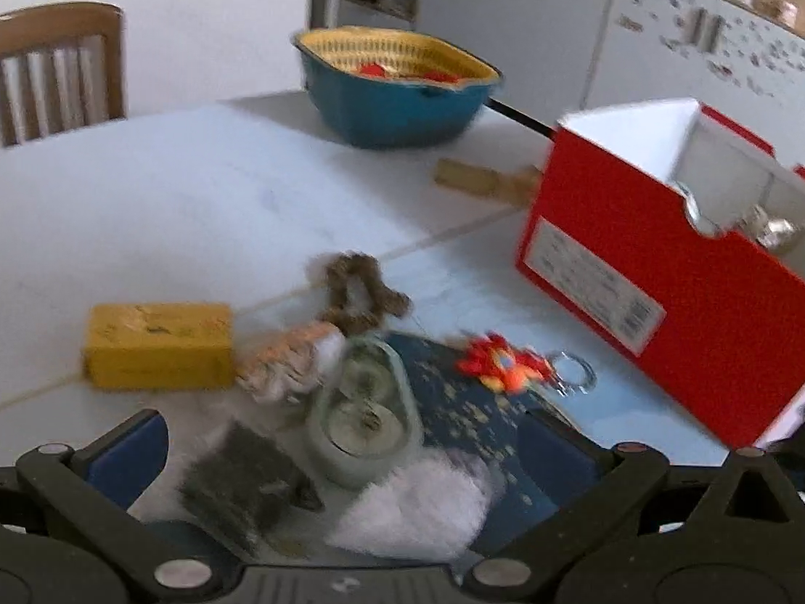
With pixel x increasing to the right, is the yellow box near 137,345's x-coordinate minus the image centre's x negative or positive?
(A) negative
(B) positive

A

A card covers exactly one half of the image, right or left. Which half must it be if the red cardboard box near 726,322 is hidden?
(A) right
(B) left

A

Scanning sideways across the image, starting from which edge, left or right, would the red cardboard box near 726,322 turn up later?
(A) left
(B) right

A

